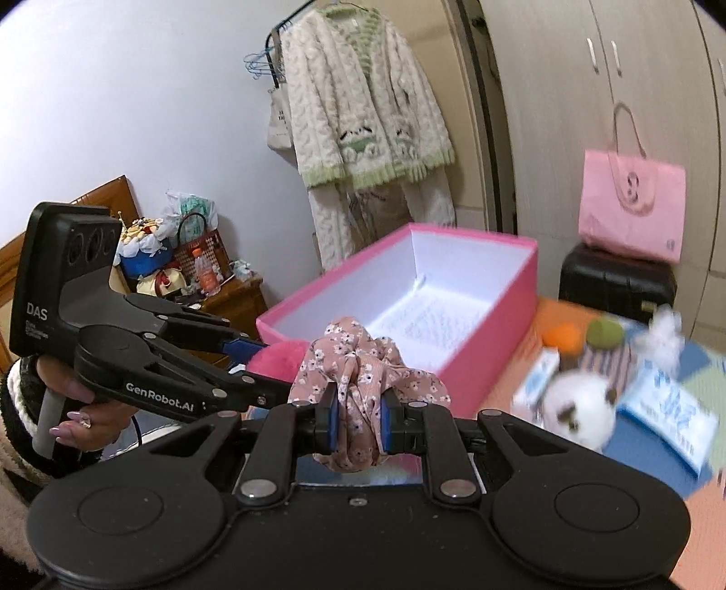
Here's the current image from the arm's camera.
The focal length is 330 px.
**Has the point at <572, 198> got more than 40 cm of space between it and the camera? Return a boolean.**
True

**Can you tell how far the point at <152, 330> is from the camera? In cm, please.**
Approximately 15.6 cm

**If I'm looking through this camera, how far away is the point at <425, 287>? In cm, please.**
Approximately 52.5 cm

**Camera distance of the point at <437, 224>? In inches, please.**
Approximately 49.8 in

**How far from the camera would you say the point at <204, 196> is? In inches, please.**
Approximately 50.5 in

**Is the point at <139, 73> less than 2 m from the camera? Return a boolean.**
True

